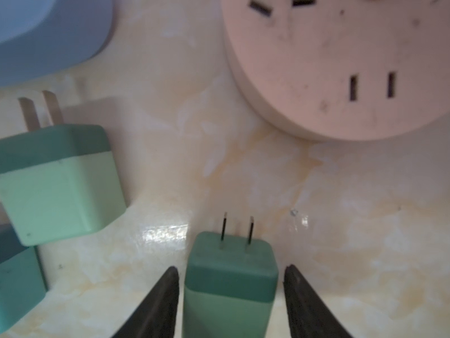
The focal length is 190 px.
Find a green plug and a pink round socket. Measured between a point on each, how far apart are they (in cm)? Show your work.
Green plug: at (232, 270), depth ~ 8.1 cm
Pink round socket: at (345, 69), depth ~ 6.4 cm
Gap across the image ~ 8.1 cm
Depth gap = 8.1 - 6.4 = 1.7 cm
Straight-line distance = sqrt(gap across the image**2 + depth gap**2) = sqrt(8.1**2 + 1.7**2) = 8.3 cm
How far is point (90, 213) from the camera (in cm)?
8.1
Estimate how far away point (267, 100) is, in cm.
6.7
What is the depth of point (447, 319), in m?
0.109
